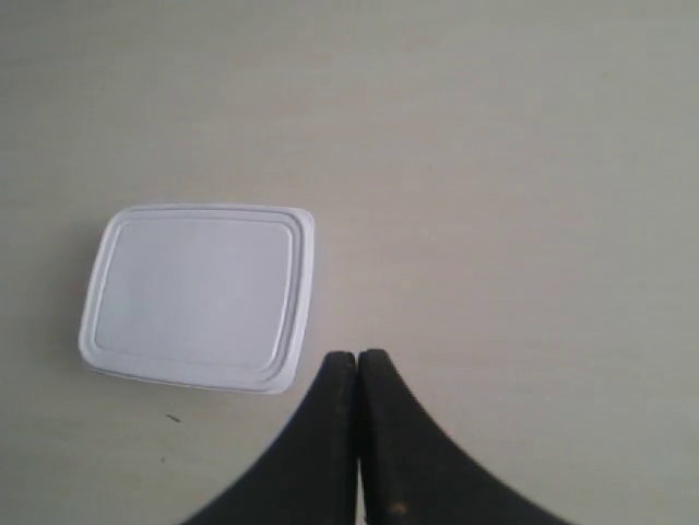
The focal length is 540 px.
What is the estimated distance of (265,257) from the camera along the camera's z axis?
394 mm

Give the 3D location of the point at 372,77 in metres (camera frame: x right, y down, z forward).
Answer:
(0.022, -0.148, 0.485)

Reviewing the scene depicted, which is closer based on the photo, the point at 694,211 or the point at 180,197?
the point at 694,211

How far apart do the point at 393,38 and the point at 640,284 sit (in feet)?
0.957

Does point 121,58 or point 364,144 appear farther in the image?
point 121,58

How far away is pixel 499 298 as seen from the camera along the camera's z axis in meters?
0.390

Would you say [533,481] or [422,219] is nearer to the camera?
[533,481]

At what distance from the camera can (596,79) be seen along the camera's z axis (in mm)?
415

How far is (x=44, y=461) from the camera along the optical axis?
0.476 meters

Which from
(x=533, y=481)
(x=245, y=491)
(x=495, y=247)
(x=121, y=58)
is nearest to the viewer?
(x=245, y=491)

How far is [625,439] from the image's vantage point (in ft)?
1.117

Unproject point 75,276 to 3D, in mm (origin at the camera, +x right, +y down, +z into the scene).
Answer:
(-264, 33, 527)

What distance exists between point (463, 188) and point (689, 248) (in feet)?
0.514

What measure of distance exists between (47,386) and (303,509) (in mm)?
522

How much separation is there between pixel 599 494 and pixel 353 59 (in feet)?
1.289

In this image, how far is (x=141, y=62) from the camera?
0.589 metres

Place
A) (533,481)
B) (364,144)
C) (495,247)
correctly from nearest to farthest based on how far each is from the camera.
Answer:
(533,481)
(495,247)
(364,144)

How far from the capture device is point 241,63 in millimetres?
542

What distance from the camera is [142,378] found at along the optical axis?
0.395 metres

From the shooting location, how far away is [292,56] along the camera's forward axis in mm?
523

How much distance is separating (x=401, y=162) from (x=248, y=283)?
16.3 centimetres

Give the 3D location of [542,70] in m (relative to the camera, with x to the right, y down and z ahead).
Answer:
(0.155, -0.136, 0.432)

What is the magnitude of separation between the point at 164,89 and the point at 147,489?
382mm
